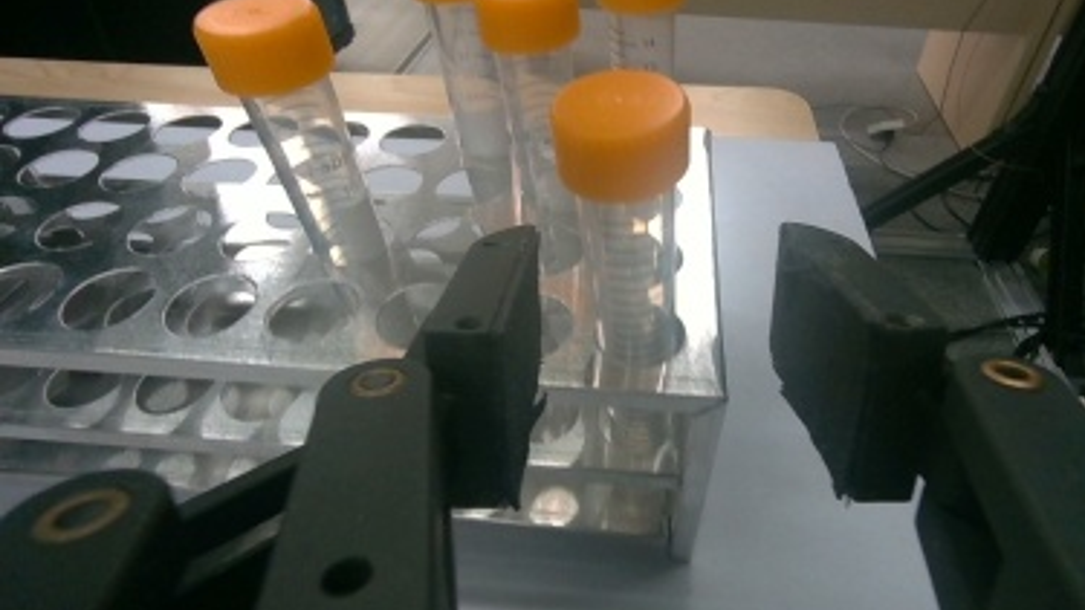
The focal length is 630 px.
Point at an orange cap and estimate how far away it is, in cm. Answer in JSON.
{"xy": [261, 30], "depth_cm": 10.6}
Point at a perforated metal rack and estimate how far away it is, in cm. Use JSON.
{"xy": [180, 325], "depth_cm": 13.2}
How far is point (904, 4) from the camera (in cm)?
132.1
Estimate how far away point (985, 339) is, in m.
1.17
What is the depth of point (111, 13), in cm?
117.5
